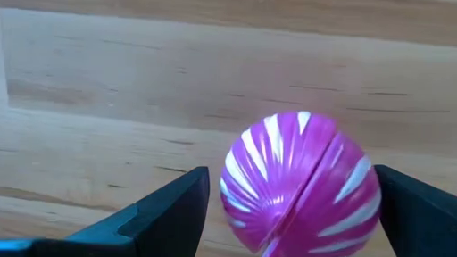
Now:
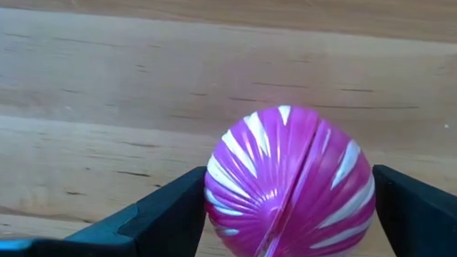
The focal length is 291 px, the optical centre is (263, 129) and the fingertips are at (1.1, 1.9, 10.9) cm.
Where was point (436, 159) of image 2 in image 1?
out of view
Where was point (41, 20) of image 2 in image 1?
[90, 23]
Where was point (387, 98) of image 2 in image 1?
[416, 102]
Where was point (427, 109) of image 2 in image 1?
[456, 113]
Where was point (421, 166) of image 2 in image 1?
[448, 168]
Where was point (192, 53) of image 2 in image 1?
[229, 56]
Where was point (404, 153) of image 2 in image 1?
[431, 156]
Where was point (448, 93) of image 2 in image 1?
out of view
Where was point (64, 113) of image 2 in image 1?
[108, 111]
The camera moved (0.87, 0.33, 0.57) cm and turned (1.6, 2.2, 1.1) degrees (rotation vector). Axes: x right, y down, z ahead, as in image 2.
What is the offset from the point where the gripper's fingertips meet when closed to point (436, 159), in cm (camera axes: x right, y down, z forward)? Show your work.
In image 1: out of view, so can't triangulate
Depth by eye ≈ 11.5 cm
Right of the camera = (x − centre x) × depth ÷ focal length = (436 − 263) × 11.5 ÷ 291 = 6.8 cm
Down from the camera = (y − centre y) × depth ÷ focal length = (159 − 129) × 11.5 ÷ 291 = 1.2 cm
From the fingertips = (right, down, depth) − fingertips = (6.8, 1.2, 11.5) − (1.1, 1.9, 10.9) = (5.7, -0.7, 0.6) cm
Would closing now pinch that exact spot? no
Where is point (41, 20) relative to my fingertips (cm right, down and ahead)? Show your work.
In image 1: (90, 23)
Lens distortion: small
Without the rotation = (90, 23) rotated by (-1.6, -2.2, -1.1) degrees = (74, 33)
Disparity in x = 74 − 41 = 33 px
Pixels from centre = 74 − 263 = -189 px
Depth = (focal length × move right − pixels from centre × move ahead) ÷ disparity = (291 × 0.87 − (-189) × 0.57) ÷ 33 = (253.17 − (-107.73)) ÷ 33 = 360.9 ÷ 33 = 10.9 cm
Right of the camera = (x − centre x) × depth ÷ focal length = (41 − 263) × 10.9 ÷ 291 = -8.3 cm
Down from the camera = (y − centre y) × depth ÷ focal length = (20 − 129) × 10.9 ÷ 291 = -4.1 cm
From the fingertips = (right, down, depth) − fingertips = (-8.3, -4.1, 10.9) − (1.1, 1.9, 10.9) = (-9.4, -6.0, 0.0) cm
Would closing now pinch that exact spot? no
